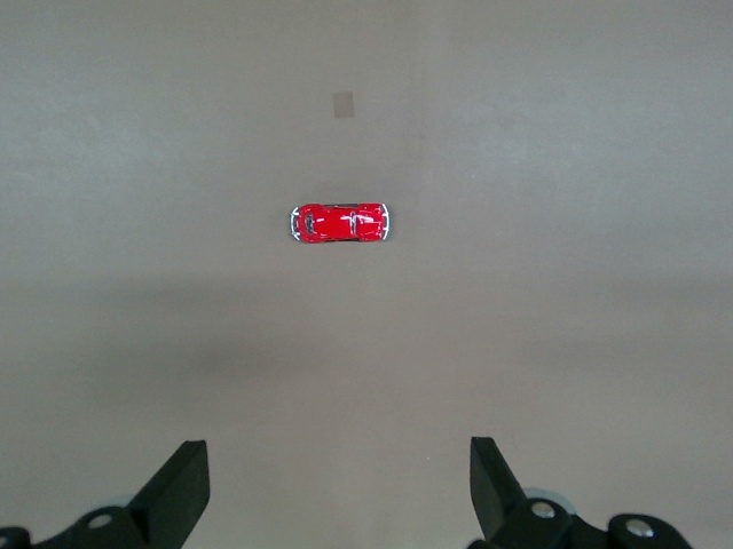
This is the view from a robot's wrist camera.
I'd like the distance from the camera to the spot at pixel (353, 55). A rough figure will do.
515 mm

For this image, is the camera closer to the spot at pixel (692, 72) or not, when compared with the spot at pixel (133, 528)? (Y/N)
N

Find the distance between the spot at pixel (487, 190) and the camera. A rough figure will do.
546 mm

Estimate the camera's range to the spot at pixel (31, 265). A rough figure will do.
546 mm

